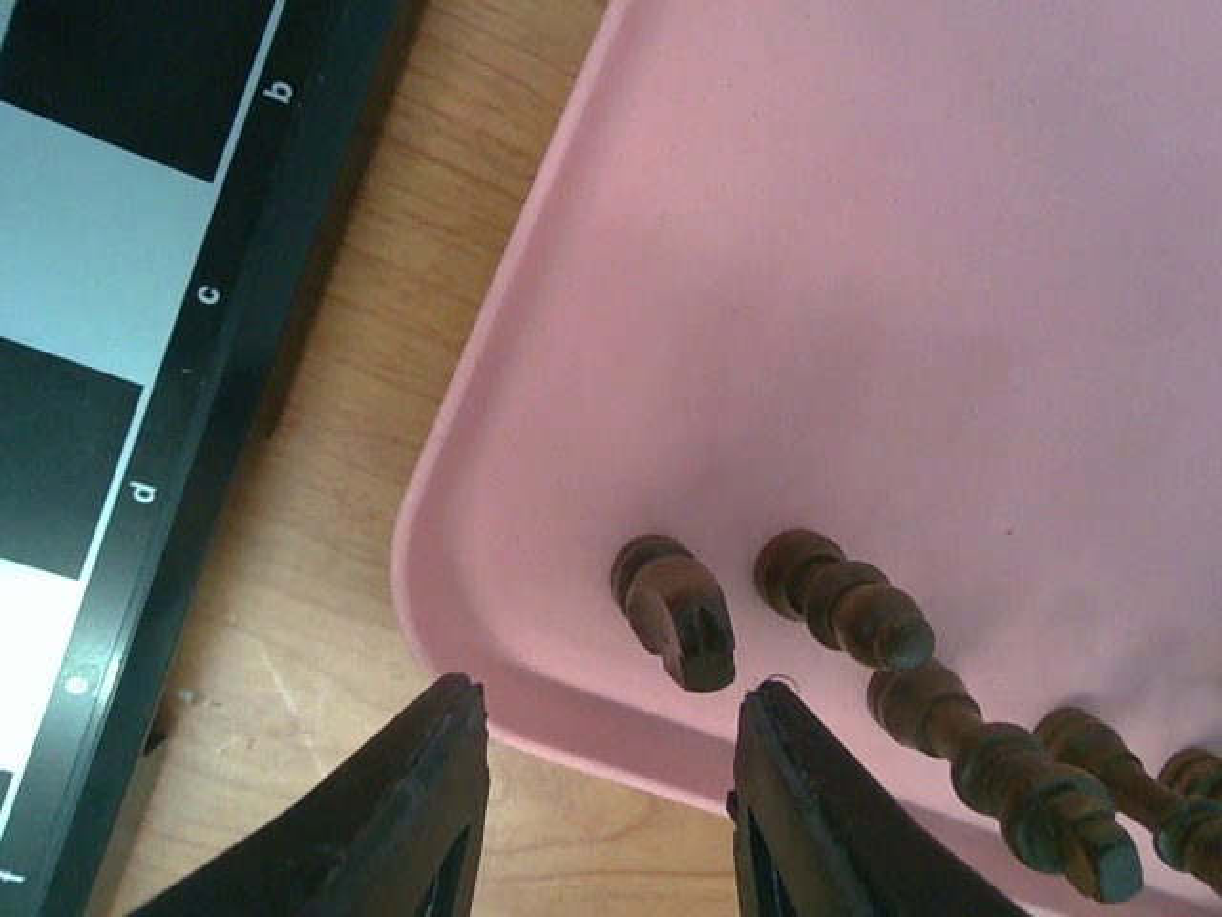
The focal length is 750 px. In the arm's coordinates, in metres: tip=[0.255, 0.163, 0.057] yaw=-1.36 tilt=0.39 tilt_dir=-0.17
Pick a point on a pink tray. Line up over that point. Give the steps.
Pink tray: at (863, 272)
Going straight down, the gripper lands at: (585, 618)
Offset right in the picture ~ 0.053 m
Offset up in the picture ~ 0.065 m
Picture right, in the arm's axes = (cos(yaw), sin(yaw)) = (cos(-1.36), sin(-1.36)) = (0.209, -0.978)
Picture up, in the arm's axes = (-sin(yaw), cos(yaw)) = (0.978, 0.209)
Move = offset right * picture right + offset up * picture up = 0.053 * (0.209, -0.978) + 0.065 * (0.978, 0.209) = (0.075, -0.038) m
New position = tip + move = (0.255, 0.163) + (0.075, -0.038) = (0.330, 0.125) m
Distance to move = sqrt(0.075**2 + (-0.038)**2) = 0.084 m
Already lined up (within 0.02 m)? 0.084 >= 0.02, so no
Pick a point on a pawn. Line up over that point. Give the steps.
Pawn: at (854, 612)
Going straight down, the gripper lands at: (585, 618)
Offset right in the picture ~ 0.037 m
Offset up in the picture ~ 0.010 m
Picture right, in the arm's axes = (cos(yaw), sin(yaw)) = (cos(-1.36), sin(-1.36)) = (0.209, -0.978)
Picture up, in the arm's axes = (-sin(yaw), cos(yaw)) = (0.978, 0.209)
Move = offset right * picture right + offset up * picture up = 0.037 * (0.209, -0.978) + 0.010 * (0.978, 0.209) = (0.018, -0.034) m
New position = tip + move = (0.255, 0.163) + (0.018, -0.034) = (0.273, 0.129) m
Distance to move = sqrt(0.018**2 + (-0.034)**2) = 0.038 m
Already lined up (within 0.02 m)? 0.038 >= 0.02, so no
